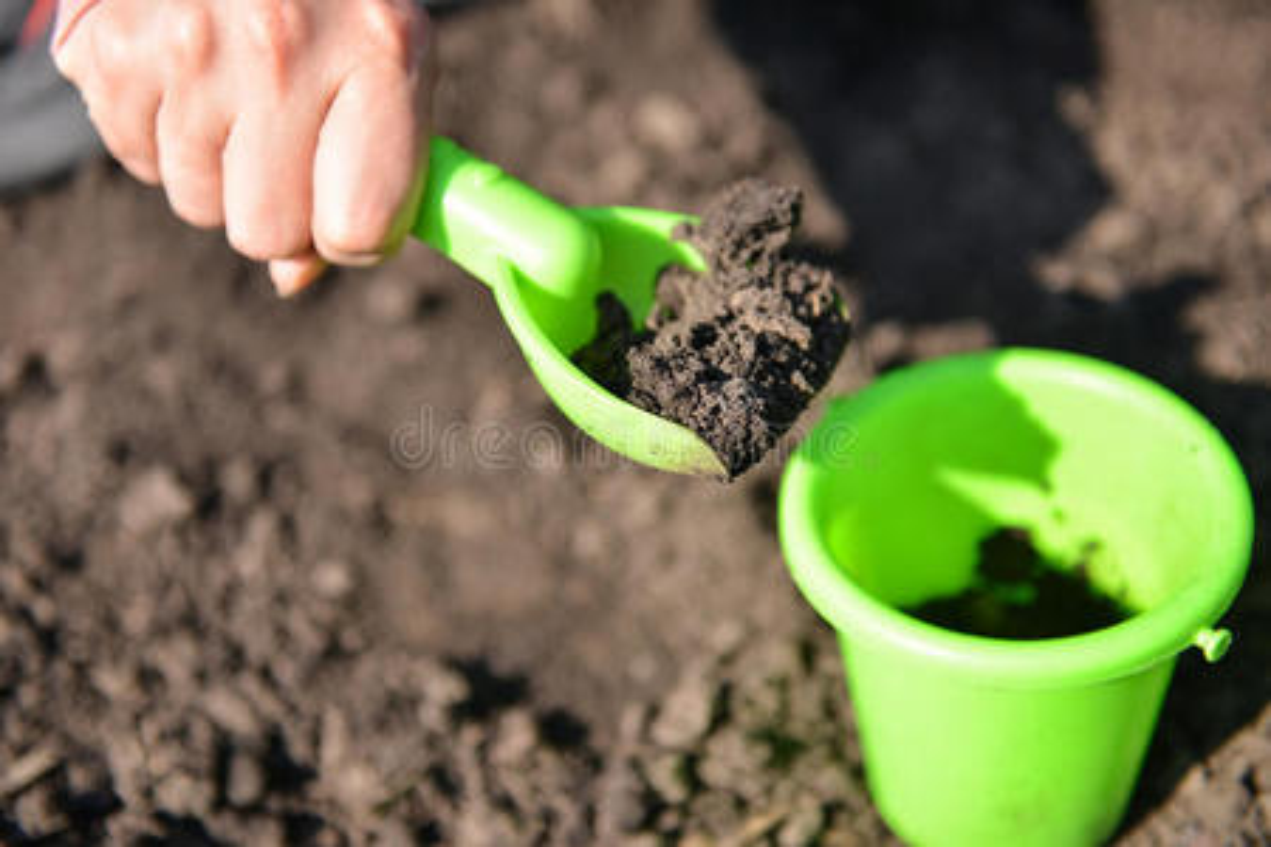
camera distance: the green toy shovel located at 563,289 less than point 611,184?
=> Yes
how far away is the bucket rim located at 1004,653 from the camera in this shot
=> About 40.5 cm from the camera.
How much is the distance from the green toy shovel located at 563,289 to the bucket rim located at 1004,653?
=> They're about 13.0 cm apart.
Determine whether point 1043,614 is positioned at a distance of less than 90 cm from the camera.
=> Yes
